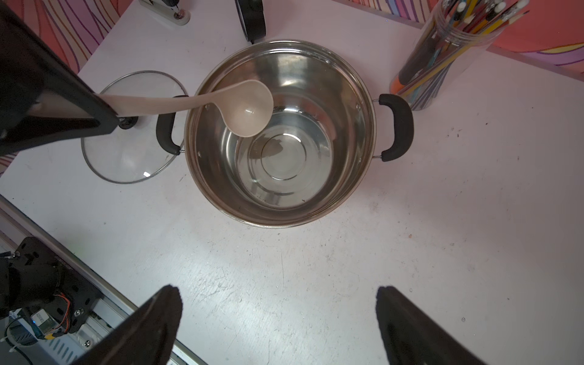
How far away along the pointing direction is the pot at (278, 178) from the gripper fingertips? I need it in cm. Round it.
About 29 cm, forward only.
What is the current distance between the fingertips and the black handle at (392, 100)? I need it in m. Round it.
Close to 0.27 m.
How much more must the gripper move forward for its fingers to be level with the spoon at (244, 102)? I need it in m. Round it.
0.30 m more.
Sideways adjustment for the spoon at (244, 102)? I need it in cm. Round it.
Estimate: 7 cm left.
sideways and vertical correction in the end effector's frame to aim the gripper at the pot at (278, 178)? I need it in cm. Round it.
You'd move 1 cm left and 8 cm down.
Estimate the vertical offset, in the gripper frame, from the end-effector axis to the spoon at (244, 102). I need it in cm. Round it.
You'd move 5 cm up.
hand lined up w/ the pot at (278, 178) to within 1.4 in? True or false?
False
